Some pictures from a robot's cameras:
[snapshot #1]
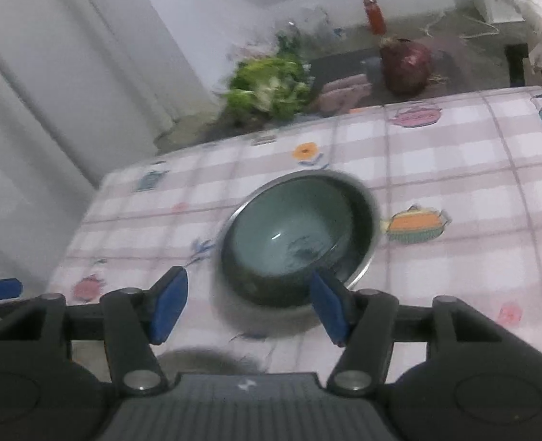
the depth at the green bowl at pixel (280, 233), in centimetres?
I'd say 39.5cm.
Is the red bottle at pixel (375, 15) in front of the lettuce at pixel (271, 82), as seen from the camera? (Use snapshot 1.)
no
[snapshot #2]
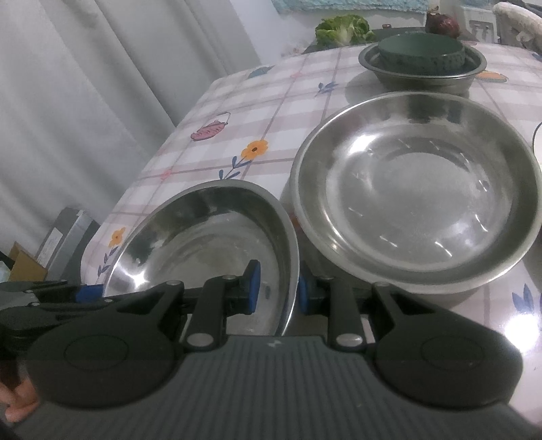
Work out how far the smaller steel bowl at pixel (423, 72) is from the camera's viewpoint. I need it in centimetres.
Its depth is about 21.0cm.
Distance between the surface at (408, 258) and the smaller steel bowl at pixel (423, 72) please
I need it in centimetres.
Around 20.0cm.
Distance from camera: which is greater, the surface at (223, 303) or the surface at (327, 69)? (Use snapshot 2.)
Looks like the surface at (327, 69).
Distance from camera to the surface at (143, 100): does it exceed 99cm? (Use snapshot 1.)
yes
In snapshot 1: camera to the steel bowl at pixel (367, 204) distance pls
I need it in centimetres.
About 32.5cm from the camera.
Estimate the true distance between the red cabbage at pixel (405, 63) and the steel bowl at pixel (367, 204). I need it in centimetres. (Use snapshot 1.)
Approximately 32.4cm.
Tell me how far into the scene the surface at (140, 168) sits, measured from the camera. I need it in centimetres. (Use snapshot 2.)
It's about 119.4cm away.
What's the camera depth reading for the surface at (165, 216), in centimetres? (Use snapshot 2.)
I'd say 21.1cm.
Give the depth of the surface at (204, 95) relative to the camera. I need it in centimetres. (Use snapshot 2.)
Depth: 55.3cm.
